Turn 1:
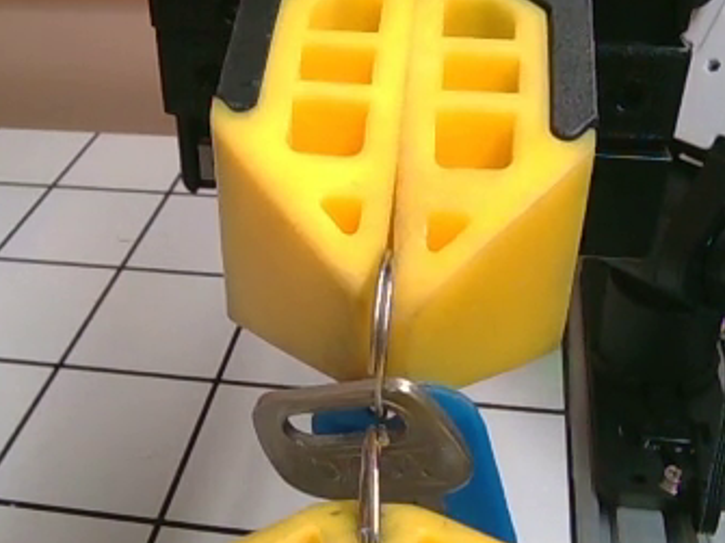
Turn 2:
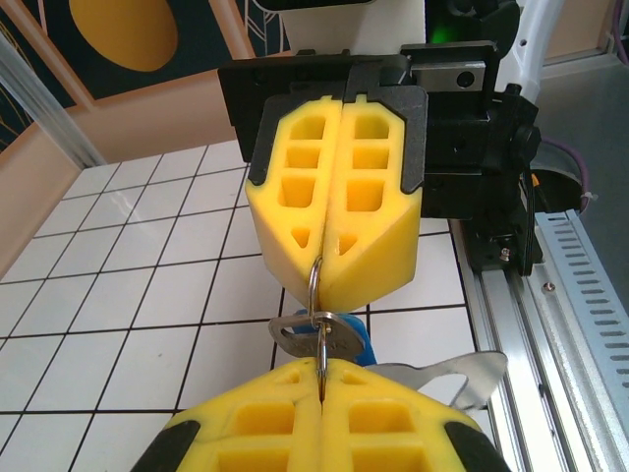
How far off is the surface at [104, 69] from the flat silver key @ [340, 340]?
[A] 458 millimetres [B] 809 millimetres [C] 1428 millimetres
[B]
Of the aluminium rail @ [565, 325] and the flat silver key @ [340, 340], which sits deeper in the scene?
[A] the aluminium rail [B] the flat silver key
[A]
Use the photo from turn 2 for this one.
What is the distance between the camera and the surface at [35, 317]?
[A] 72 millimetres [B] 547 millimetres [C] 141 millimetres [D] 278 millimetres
[B]
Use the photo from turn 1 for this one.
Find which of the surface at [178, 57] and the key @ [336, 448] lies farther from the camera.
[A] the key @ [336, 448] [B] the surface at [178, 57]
[B]
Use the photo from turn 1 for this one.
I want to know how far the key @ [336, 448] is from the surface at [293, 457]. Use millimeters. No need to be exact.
8 millimetres
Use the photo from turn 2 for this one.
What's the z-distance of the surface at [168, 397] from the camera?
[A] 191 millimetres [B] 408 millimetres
[B]
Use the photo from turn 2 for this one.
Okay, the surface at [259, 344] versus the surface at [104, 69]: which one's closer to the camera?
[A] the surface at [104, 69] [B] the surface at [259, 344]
[B]
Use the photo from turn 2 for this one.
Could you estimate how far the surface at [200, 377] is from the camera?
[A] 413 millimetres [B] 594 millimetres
[A]
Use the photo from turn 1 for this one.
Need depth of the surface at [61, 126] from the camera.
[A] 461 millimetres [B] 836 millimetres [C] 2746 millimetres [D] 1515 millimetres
[B]
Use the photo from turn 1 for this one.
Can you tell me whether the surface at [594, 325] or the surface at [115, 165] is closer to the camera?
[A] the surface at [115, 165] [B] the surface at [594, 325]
[B]
